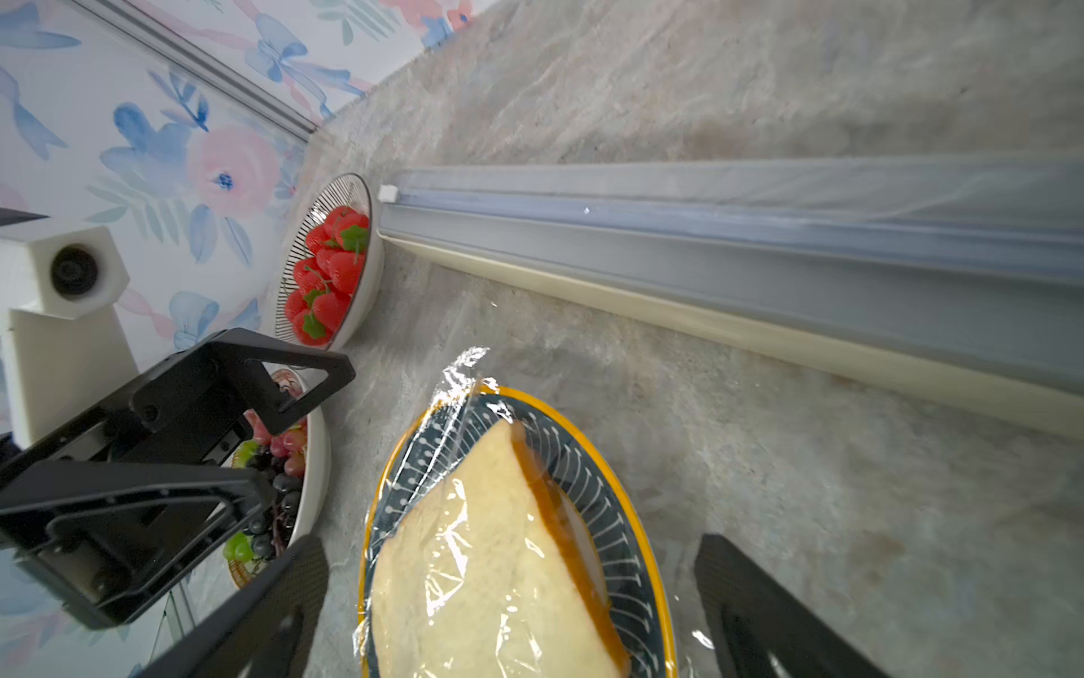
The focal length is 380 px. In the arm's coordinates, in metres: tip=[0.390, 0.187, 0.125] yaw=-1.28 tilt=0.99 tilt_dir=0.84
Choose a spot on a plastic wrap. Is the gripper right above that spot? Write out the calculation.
Plastic wrap: at (510, 573)
Going straight down, the gripper lands at: (641, 527)
Offset right in the image: about -0.066 m
Offset up in the image: about -0.023 m
Image right, in the arm's axes = (cos(yaw), sin(yaw)) = (cos(-1.28), sin(-1.28)) = (0.287, -0.958)
Image up, in the arm's axes = (-sin(yaw), cos(yaw)) = (0.958, 0.287)
Move = offset right * image right + offset up * image up = -0.066 * (0.287, -0.958) + (-0.023) * (0.958, 0.287) = (-0.041, 0.057) m
New position = tip + move = (0.390, 0.187) + (-0.041, 0.057) = (0.349, 0.244) m
Distance to move = sqrt((-0.041)^2 + 0.057^2) = 0.070 m
Lined up (within 0.02 m)? 0.070 >= 0.02, so no
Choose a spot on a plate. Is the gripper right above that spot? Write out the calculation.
Plate: at (577, 467)
Going straight down, the gripper lands at: (641, 527)
Offset right in the image: about -0.030 m
Offset up in the image: about 0.022 m
Image right, in the arm's axes = (cos(yaw), sin(yaw)) = (cos(-1.28), sin(-1.28)) = (0.287, -0.958)
Image up, in the arm's axes = (-sin(yaw), cos(yaw)) = (0.958, 0.287)
Move = offset right * image right + offset up * image up = -0.030 * (0.287, -0.958) + 0.022 * (0.958, 0.287) = (0.012, 0.035) m
New position = tip + move = (0.390, 0.187) + (0.012, 0.035) = (0.402, 0.222) m
Distance to move = sqrt(0.012^2 + 0.035^2) = 0.037 m
Lined up (within 0.02 m)? 0.037 >= 0.02, so no
